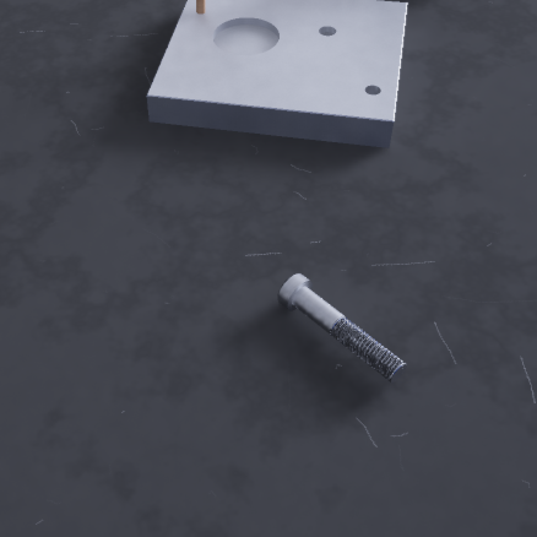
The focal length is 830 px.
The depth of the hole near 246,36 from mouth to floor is 0.004 meters.
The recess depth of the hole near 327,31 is 0.004 meters.
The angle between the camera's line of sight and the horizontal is 48°.
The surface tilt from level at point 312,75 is 0°.
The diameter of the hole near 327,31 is 0.010 meters.
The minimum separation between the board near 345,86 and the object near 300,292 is 0.103 meters.
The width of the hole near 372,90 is 0.008 meters.
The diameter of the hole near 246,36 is 0.038 meters.
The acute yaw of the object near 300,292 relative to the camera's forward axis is 46°.
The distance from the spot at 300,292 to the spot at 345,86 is 0.139 meters.
